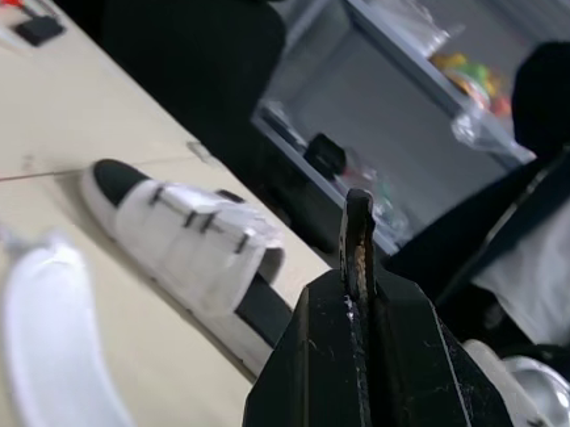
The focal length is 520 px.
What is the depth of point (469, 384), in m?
0.066
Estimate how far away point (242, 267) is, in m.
0.359
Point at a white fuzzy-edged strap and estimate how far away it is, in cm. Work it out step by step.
Position in the image: (202, 242)
Endpoints: (141, 182), (250, 283)
Size in pixels = √((250 − 141)² + (283 − 182)²) = 149 px
Actual size ≈ 10.4 cm
Distance from the camera = focal length × actual size ÷ size in pixels = 520 × 10.4 ÷ 149 = 36.3 cm
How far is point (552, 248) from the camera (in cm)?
88.8
